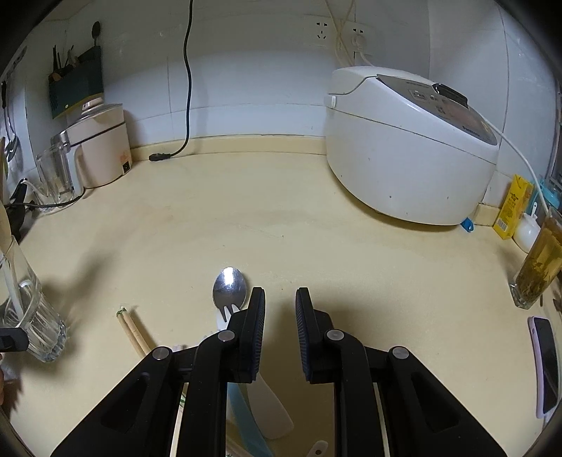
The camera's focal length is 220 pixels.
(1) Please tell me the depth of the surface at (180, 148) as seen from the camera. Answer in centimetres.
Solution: Approx. 46.3 centimetres
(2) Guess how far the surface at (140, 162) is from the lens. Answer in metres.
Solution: Approx. 0.495 metres
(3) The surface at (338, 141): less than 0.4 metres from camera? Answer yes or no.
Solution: Yes
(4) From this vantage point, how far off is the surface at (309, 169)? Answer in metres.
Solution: Approx. 0.413 metres
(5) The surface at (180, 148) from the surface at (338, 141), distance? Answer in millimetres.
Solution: Approx. 381 millimetres
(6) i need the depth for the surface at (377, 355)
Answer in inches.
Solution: Approx. 2.7 inches
